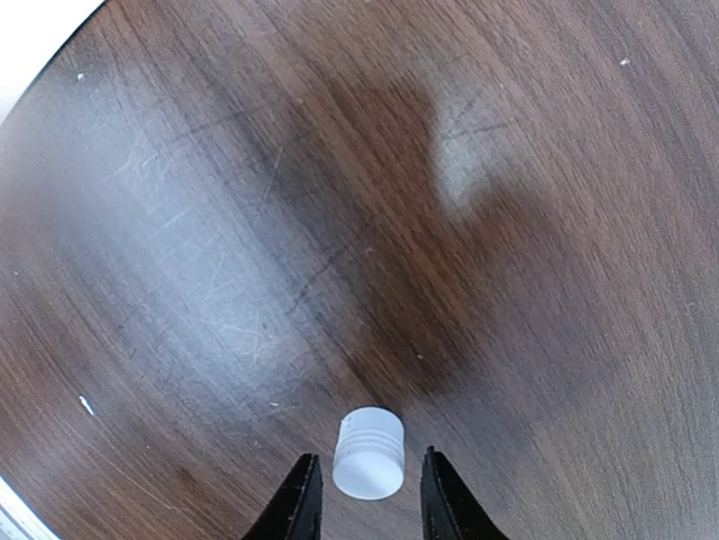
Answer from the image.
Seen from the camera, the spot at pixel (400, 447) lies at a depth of 0.097 meters.
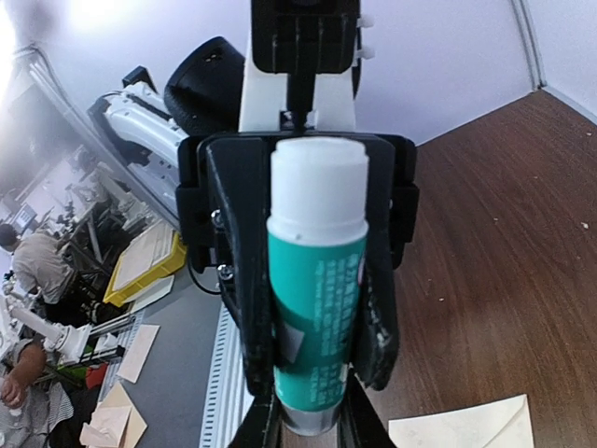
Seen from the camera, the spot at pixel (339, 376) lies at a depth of 0.067 meters.
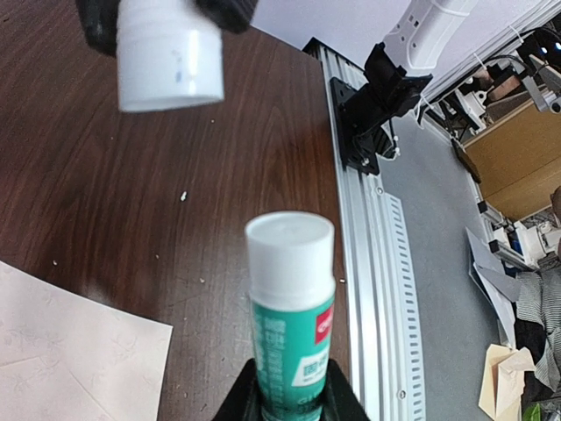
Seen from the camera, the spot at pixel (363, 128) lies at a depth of 0.423 meters.
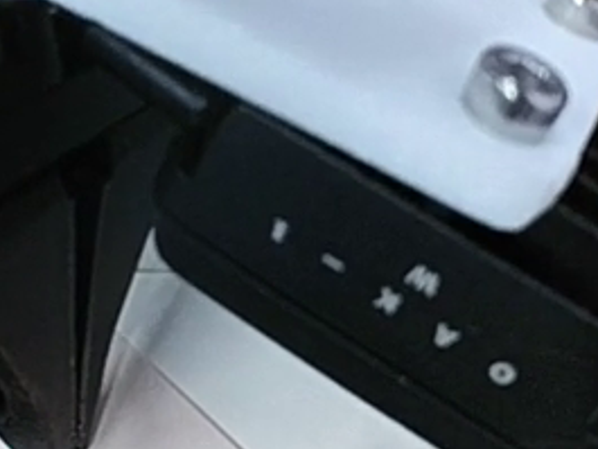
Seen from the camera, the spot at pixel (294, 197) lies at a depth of 0.055 meters.
